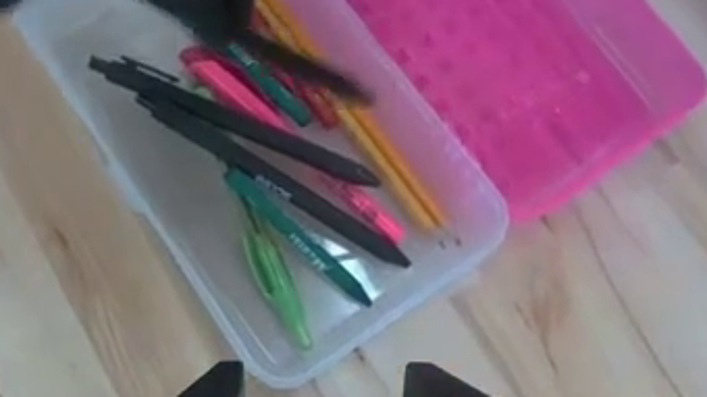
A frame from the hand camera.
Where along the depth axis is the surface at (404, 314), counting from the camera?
31.8cm
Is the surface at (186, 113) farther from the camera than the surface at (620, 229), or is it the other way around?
the surface at (620, 229)
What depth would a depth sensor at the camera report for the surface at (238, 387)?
9.2cm
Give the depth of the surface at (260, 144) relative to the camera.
31.7cm
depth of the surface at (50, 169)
30.6cm
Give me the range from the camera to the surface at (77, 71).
32.4cm
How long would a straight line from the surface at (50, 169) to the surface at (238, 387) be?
25.2cm
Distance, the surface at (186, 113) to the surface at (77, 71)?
6.6cm
